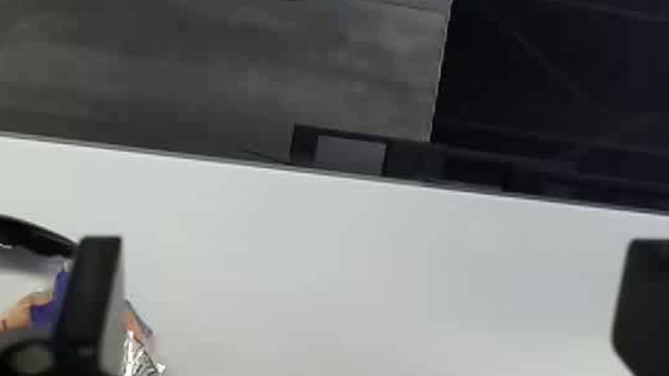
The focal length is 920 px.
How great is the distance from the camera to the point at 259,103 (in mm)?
1501

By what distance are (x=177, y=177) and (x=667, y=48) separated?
1.473 metres

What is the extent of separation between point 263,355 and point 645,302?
0.419m

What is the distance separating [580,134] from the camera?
1764mm

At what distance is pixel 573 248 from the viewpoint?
2.069 ft

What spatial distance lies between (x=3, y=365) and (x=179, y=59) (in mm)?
1367

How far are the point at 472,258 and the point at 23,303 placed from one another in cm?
28.2

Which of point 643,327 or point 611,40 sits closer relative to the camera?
point 643,327

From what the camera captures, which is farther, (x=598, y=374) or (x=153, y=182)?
(x=598, y=374)

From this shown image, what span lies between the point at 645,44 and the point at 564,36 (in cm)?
16.9

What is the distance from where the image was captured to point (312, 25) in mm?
1519

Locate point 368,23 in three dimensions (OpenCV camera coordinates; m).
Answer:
(0.053, -0.275, 1.556)

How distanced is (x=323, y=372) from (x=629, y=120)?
1.357m

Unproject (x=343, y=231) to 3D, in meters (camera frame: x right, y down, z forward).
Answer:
(0.004, 0.027, 0.572)

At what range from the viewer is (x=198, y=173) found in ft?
1.756

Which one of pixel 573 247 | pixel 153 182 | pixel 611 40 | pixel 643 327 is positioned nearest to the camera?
pixel 643 327

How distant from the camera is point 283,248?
559mm

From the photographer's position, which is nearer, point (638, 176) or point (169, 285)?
point (169, 285)

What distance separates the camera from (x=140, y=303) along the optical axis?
530 mm

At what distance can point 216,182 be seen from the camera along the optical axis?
1.770ft

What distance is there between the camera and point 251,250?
0.551 meters

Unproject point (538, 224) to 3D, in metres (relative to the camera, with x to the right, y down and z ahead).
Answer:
(0.128, 0.024, 0.620)

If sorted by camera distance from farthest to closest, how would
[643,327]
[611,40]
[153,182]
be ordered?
[611,40] > [153,182] > [643,327]
